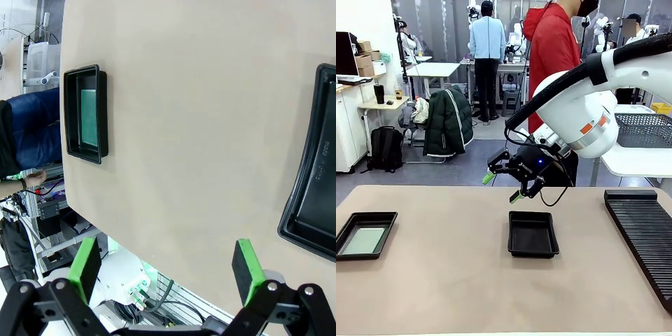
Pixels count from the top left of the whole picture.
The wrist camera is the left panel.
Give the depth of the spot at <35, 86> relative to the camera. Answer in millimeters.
1501 mm.
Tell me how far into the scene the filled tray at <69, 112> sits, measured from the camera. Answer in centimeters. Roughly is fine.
53 cm.
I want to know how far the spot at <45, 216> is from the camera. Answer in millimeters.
1578 mm.
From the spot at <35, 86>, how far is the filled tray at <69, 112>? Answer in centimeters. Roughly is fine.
127 cm.
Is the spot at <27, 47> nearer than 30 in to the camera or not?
Nope.
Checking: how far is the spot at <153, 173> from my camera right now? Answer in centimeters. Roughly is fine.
42 cm.
